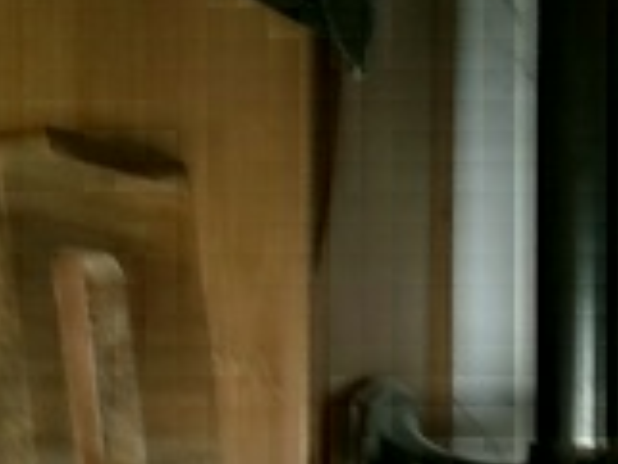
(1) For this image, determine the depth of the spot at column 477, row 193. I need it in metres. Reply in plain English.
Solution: About 0.342m from the camera.
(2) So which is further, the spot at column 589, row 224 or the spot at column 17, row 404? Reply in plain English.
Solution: The spot at column 589, row 224 is farther.
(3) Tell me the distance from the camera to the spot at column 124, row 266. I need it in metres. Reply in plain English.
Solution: Depth: 0.208m.
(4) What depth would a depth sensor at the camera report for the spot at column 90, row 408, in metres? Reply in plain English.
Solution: Somewhere near 0.192m.
